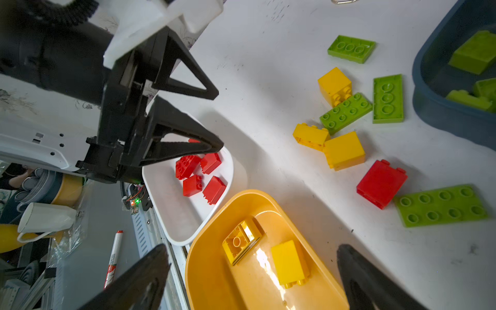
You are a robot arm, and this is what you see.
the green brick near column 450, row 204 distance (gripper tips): 21 cm.
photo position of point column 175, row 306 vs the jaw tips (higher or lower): Lower.
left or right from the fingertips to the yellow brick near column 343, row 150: Right.
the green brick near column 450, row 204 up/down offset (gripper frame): 3 cm down.
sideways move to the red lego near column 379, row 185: 14 cm to the right.
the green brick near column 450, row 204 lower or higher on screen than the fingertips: Higher.
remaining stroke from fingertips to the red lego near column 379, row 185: 9 cm.
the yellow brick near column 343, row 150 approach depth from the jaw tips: 14 cm.
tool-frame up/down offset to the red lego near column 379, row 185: 3 cm down.
